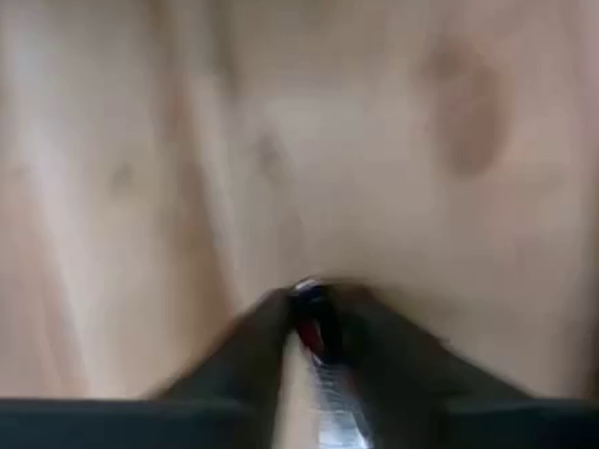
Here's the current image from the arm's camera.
Pixel [229, 171] is at a depth of 9cm.
From where the picture was taken, the battery near [315, 336] is about 9cm away.
Along the camera's viewing axis, pixel [460, 89] is 8cm out.
The distance from the camera to pixel [284, 349] comes out to 9cm.
In the real scene, the battery near [315, 336] and pixel [528, 268] are separated by 4cm, point to point.
From the look of it, pixel [303, 203] is 9cm from the camera.
